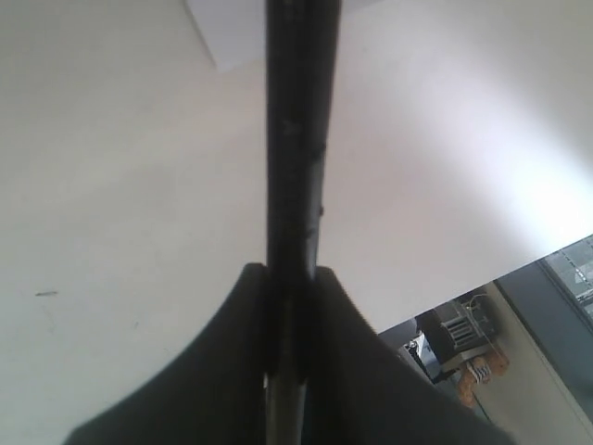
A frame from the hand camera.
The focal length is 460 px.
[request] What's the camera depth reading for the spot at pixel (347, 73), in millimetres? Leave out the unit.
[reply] 159
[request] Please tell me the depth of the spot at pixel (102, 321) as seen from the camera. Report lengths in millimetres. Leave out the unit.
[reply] 205
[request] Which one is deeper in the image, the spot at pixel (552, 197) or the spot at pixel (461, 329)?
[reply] spot at pixel (461, 329)
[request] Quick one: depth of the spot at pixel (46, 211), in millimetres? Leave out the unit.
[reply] 150
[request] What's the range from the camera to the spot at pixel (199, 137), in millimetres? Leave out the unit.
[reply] 153
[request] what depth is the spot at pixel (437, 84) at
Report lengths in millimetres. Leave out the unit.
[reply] 183
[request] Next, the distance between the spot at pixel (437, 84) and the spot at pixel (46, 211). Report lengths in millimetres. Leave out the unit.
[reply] 150
